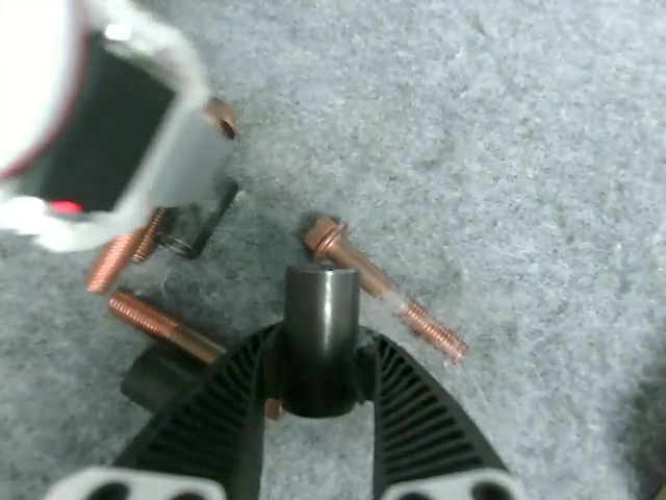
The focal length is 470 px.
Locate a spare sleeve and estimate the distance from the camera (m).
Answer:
(157, 380), 0.145 m

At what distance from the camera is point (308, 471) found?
0.15 m

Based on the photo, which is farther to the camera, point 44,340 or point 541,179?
point 541,179

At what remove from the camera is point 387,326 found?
17.2 cm

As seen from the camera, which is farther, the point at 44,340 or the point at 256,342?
the point at 44,340

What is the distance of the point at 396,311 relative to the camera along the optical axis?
0.17 metres

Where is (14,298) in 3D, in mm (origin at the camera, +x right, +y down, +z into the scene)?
(-115, 17, 163)

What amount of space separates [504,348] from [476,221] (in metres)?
0.05

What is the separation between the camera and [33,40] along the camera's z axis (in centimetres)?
7.9

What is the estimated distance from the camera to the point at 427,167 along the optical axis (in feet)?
0.66

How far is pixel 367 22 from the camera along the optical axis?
0.23m

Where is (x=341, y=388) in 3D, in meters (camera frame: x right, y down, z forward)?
(-0.001, 0.034, 0.118)

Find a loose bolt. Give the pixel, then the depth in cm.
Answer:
[380, 288], 17.2 cm

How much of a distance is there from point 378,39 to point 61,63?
175 millimetres

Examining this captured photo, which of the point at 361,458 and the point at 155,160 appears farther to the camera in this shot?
the point at 361,458

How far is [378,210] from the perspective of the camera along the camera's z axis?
0.19 meters

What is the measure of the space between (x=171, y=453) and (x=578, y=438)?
0.14m

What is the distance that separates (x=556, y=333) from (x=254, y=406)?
127 mm

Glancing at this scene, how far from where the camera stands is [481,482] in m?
0.08
